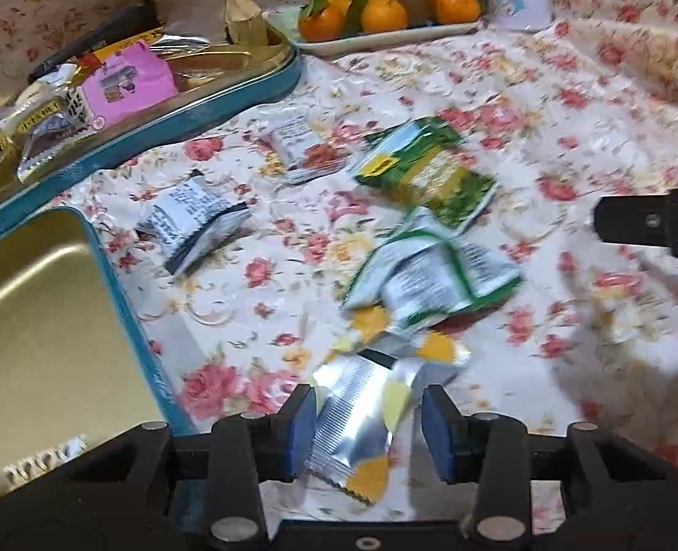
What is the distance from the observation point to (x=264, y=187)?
26.1cm

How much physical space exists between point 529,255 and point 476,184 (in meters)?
0.048

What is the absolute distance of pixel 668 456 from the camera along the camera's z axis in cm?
14.5

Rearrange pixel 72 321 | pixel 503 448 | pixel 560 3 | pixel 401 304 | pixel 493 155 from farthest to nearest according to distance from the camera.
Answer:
1. pixel 560 3
2. pixel 493 155
3. pixel 72 321
4. pixel 401 304
5. pixel 503 448

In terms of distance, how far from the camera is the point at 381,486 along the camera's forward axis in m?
0.151

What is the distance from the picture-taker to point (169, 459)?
86 millimetres

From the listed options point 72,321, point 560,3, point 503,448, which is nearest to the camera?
point 503,448

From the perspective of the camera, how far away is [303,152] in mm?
260

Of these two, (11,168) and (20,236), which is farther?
(11,168)

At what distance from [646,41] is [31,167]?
18.84 inches

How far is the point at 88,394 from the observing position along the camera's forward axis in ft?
0.628

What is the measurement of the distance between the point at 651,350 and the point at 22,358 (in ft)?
1.077

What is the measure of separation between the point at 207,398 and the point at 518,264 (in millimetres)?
160

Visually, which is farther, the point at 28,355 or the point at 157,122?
the point at 157,122

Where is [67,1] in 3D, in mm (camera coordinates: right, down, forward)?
(-268, -265, 320)

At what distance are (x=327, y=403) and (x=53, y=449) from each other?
0.415 feet

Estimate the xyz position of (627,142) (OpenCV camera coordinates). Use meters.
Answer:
(0.198, -0.094, 0.258)

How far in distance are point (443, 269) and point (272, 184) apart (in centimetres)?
12.3

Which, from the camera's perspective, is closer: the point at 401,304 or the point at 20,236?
the point at 401,304

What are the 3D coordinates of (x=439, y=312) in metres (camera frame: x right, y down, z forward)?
(0.042, 0.015, 0.184)

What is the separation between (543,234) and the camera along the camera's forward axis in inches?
8.67

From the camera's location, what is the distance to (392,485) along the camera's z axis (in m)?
0.155

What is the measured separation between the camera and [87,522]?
5.5cm
